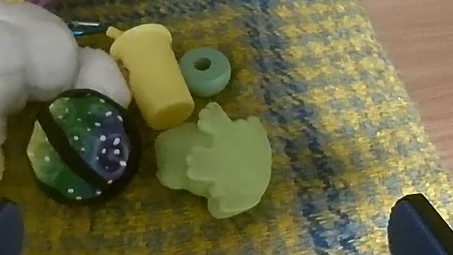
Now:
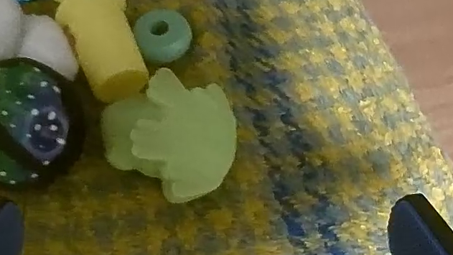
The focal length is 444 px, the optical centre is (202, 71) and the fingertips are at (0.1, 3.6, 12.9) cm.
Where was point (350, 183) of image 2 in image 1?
[368, 203]
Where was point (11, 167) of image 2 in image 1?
[79, 185]
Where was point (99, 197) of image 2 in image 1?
[150, 213]
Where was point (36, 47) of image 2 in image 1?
[96, 79]
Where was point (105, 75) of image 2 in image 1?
[157, 106]
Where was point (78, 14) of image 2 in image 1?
[132, 50]
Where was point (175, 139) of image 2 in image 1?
[221, 163]
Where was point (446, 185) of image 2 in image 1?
[450, 206]
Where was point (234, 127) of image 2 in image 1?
[270, 153]
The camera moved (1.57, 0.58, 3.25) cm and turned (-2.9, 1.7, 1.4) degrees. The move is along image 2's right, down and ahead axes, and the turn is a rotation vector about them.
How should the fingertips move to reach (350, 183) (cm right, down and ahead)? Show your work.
Same point in image 1: (368, 203)
Lens distortion: too large to triangulate
Depth by eye ≈ 20.2 cm
Right of the camera ≈ 7.2 cm
Down from the camera ≈ 5.4 cm
From the fingertips = (right, down, depth) - fingertips = (7.2, 5.4, 20.2) - (0.1, 3.6, 12.9) = (7.1, 1.8, 7.3) cm
Between the fingers? no
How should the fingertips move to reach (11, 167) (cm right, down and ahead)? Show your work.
Same point in image 1: (79, 185)
Lens distortion: too large to triangulate
Depth by eye ≈ 16.9 cm
Right of the camera ≈ -7.9 cm
Down from the camera ≈ 4.0 cm
From the fingertips = (right, down, depth) - fingertips = (-7.9, 4.0, 16.9) - (0.1, 3.6, 12.9) = (-8.0, 0.4, 4.0) cm
Between the fingers? no
